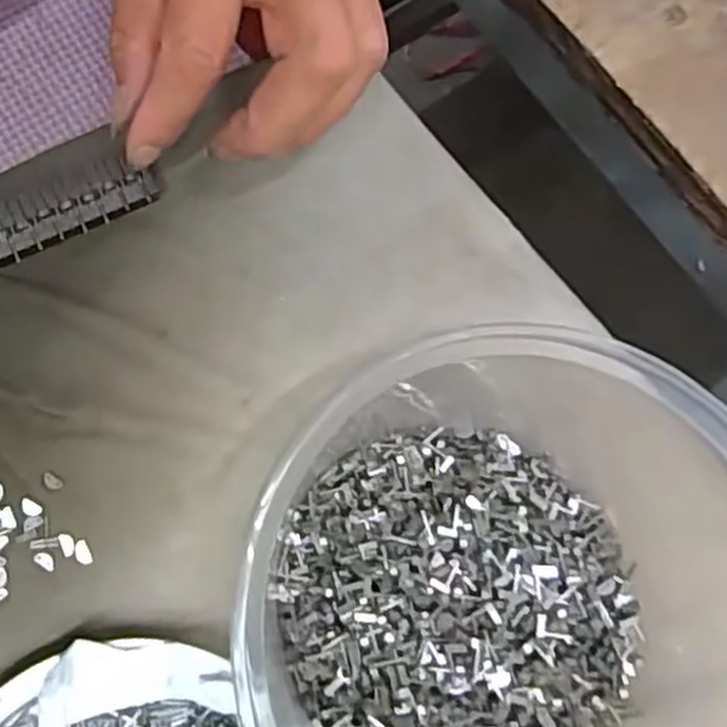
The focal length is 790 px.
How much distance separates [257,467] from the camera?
0.841 ft

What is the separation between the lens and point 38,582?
23.3cm

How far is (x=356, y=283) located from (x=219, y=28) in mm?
102

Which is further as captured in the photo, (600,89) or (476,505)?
(600,89)

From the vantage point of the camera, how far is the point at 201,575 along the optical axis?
9.78 inches

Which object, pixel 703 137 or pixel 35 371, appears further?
pixel 703 137

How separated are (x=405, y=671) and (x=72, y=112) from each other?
20.8cm

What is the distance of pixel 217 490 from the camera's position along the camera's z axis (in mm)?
252

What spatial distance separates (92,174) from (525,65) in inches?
7.28

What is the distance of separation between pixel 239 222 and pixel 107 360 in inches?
2.57

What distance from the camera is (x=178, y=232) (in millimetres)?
260

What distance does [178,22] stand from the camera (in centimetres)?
19.9

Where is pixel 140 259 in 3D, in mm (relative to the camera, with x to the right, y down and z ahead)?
(-76, -35, 255)

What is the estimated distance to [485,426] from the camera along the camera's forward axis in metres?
0.271

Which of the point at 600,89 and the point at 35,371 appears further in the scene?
the point at 600,89

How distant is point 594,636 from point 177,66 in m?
0.199

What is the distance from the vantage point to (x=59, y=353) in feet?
0.792

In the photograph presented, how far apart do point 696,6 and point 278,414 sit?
0.202 metres

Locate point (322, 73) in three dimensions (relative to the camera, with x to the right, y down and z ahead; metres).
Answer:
(-0.012, -0.075, 0.200)

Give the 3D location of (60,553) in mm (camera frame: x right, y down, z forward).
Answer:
(-94, 58, 236)

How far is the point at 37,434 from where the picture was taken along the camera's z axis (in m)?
0.236
